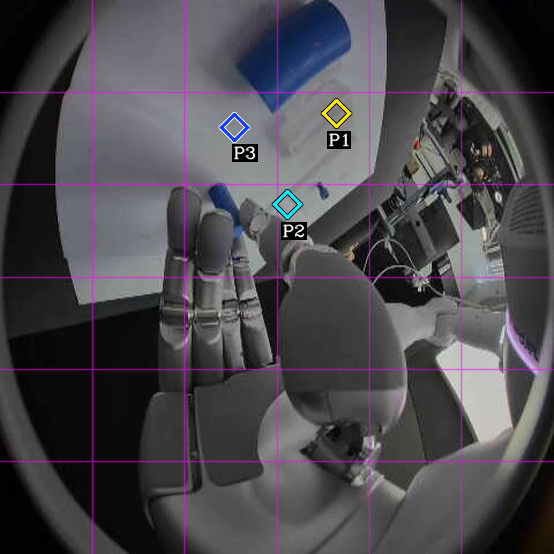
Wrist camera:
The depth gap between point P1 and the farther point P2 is 107 millimetres.
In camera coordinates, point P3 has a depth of 95 millimetres.
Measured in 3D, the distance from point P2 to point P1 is 124 millimetres.
